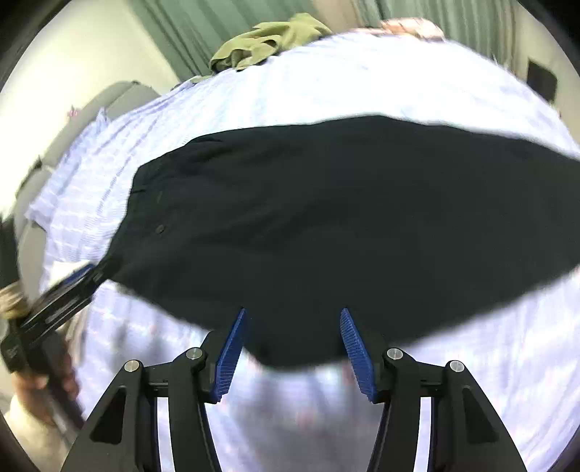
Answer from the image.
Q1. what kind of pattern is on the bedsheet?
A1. floral print

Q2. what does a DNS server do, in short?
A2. turns domain names into IP addresses

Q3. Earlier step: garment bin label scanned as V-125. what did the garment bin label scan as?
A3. V-125

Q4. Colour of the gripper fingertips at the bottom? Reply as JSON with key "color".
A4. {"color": "blue"}

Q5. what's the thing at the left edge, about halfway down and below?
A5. another robot arm

Q6. Which has the larger distance to the camera, the lilac striped floral bedsheet at (363, 80) or point (402, 230)? Answer in JSON.
A6. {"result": "lilac striped floral bedsheet at (363, 80)"}

